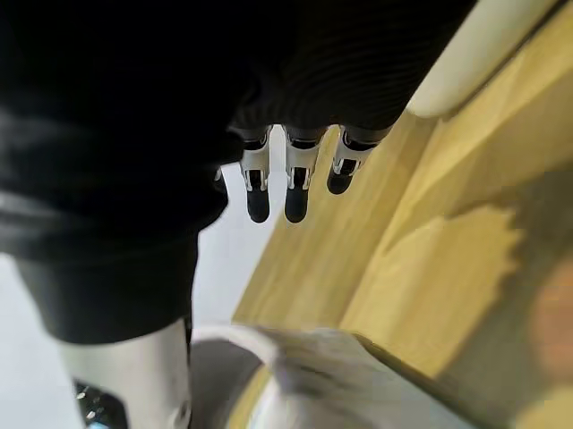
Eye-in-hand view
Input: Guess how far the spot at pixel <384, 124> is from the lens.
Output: The depth is 7.4 cm.
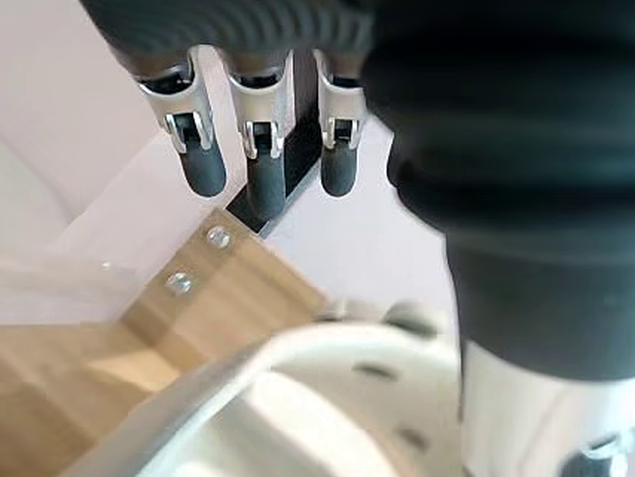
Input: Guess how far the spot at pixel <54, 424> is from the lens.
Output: The depth is 10.3 cm.
